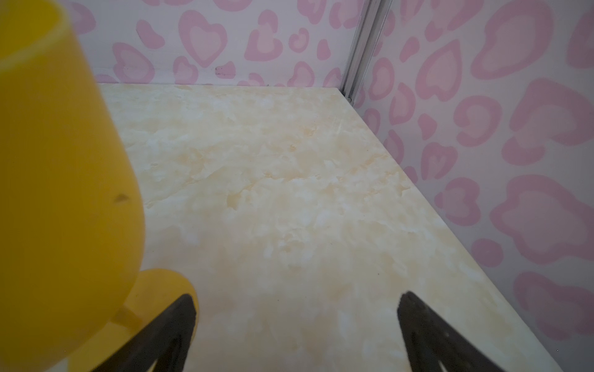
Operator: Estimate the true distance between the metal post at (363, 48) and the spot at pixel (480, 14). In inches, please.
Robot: Somewhere around 7.5 inches.
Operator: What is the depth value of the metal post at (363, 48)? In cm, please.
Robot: Maybe 41.0 centimetres.
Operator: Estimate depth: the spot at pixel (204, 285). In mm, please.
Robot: Maybe 166 millimetres.
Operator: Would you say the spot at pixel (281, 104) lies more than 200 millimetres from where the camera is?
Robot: yes
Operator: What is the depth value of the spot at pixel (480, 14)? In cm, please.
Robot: Looks like 25.3 centimetres.
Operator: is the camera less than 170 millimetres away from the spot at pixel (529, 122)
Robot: no
